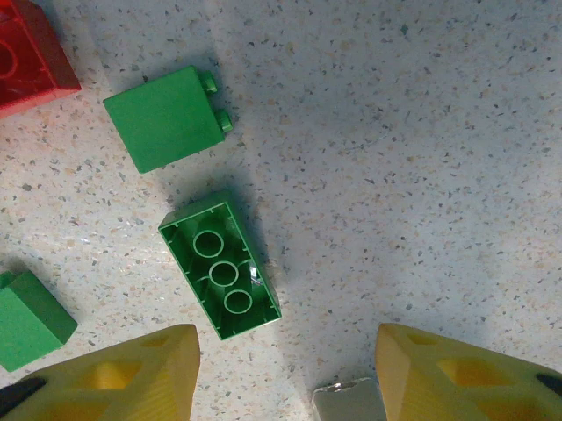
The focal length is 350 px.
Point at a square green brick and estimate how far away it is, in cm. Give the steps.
Position in the image: (164, 118)
Opposite edges: (121, 137), (209, 102)
Size in the image = sqrt((209 - 121)**2 + (137 - 102)**2) = 95 px
Physical size ~ 3.8 cm
Distance from the camera = focal length * physical size / size in the image = 350 * 3.8 / 95 = 14.0 cm
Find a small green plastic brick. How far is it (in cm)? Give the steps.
Position in the image: (212, 247)
Opposite edges: (191, 205), (249, 328)
Size in the image = sqrt((249 - 191)**2 + (328 - 205)**2) = 136 px
Physical size ~ 6.4 cm
Distance from the camera = focal length * physical size / size in the image = 350 * 6.4 / 136 = 16.5 cm
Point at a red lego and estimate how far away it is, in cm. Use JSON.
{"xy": [38, 76], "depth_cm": 12.0}
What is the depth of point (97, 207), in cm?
15.9
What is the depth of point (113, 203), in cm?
15.9
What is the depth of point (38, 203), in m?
0.15
